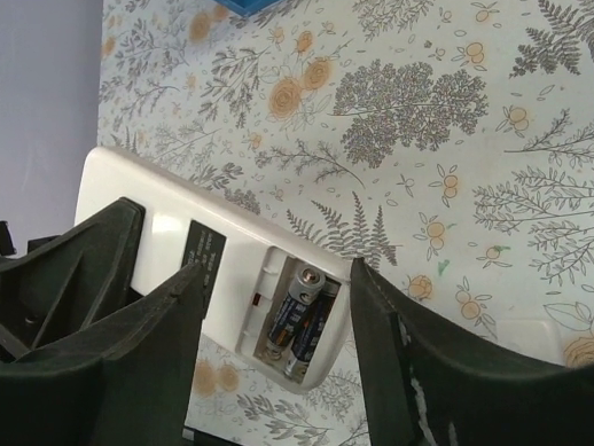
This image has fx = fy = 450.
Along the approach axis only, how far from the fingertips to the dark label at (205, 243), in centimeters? 2.0 centimeters
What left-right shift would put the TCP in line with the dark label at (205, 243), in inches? left 1.1 inches
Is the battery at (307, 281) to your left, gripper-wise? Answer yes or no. no
